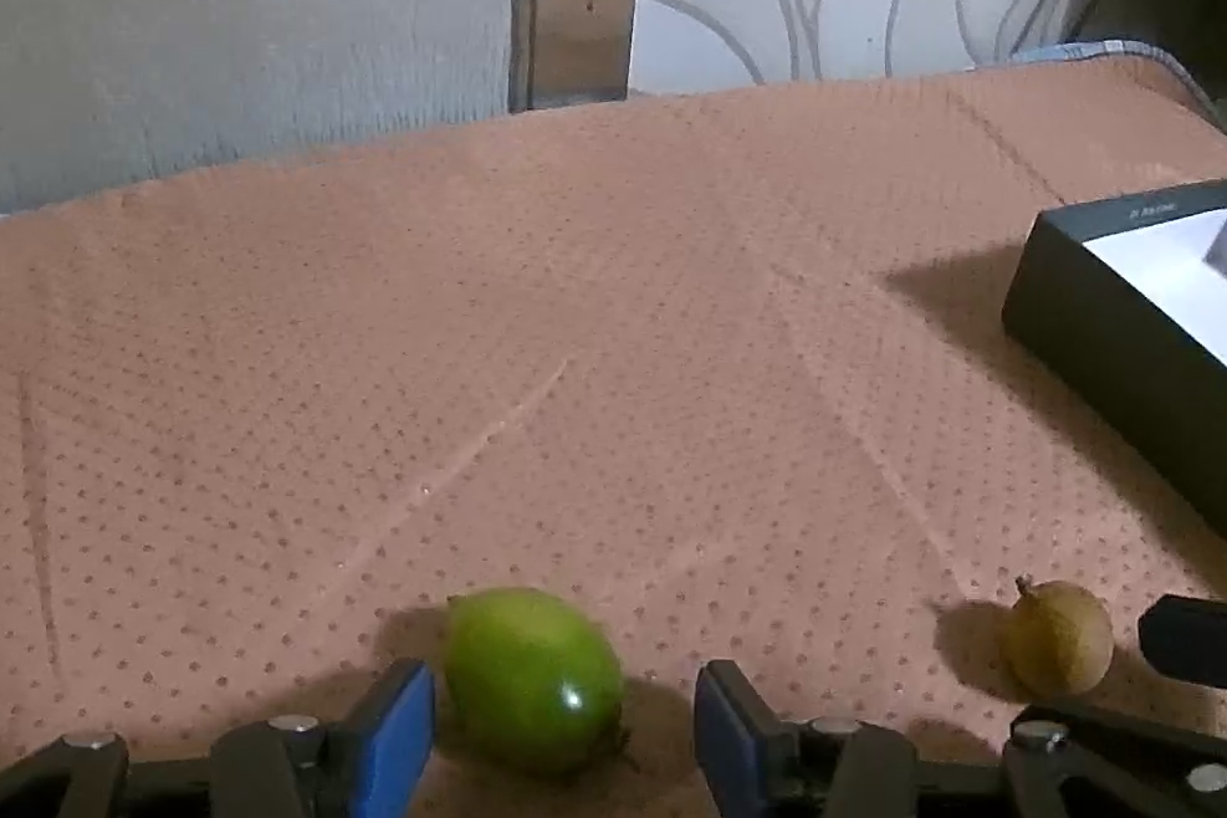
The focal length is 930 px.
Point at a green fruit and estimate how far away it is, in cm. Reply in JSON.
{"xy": [536, 681], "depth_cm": 15.4}
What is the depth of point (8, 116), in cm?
33.1
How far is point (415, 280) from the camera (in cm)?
27.1
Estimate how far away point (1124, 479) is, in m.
0.228
